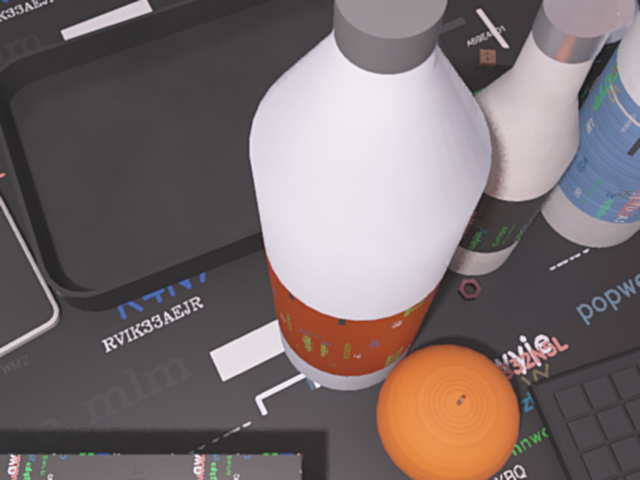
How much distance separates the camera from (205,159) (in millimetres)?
525

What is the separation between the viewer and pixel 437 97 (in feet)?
0.729

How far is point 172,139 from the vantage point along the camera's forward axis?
53.2 centimetres

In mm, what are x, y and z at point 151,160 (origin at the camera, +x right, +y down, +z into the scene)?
(-120, -57, 525)

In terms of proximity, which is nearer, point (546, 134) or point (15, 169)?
point (546, 134)

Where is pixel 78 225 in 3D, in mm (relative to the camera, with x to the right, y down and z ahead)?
(-166, -10, 505)

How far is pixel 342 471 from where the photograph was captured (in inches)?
17.57

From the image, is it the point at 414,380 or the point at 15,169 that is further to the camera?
the point at 15,169

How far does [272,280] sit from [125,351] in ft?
0.536

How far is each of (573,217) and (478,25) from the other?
0.607 ft

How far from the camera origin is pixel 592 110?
1.362 ft

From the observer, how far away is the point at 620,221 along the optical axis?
1.524ft

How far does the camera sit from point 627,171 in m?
0.413

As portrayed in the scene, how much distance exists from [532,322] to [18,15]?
1.482 feet

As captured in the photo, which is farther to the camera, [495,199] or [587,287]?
[587,287]

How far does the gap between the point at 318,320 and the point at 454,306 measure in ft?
0.574

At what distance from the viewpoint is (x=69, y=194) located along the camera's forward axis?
514 mm
